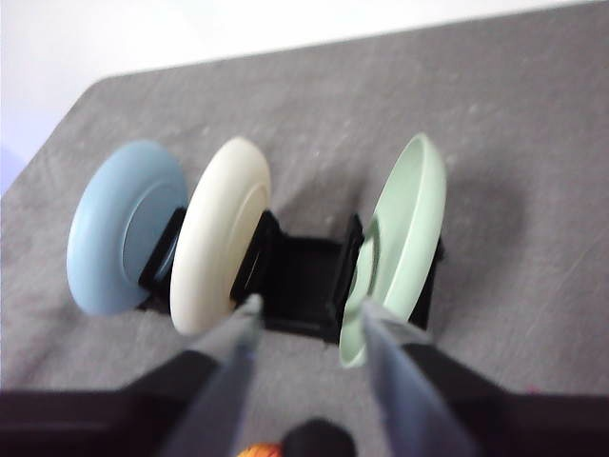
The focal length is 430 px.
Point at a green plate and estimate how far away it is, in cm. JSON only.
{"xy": [387, 233], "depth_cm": 43.2}
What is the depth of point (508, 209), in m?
0.44
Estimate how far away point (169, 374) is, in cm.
8.5
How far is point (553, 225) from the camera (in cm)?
41.7
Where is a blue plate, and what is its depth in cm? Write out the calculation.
Pixel: (129, 200)
Endpoints: (87, 312), (157, 145)
Span in pixels = √((157 − 87)² + (312 − 145)²) = 181 px
Actual span ≈ 17.2 cm
Depth = focal length × actual span ÷ span in pixels = 430 × 17.2 ÷ 181 = 40.9 cm
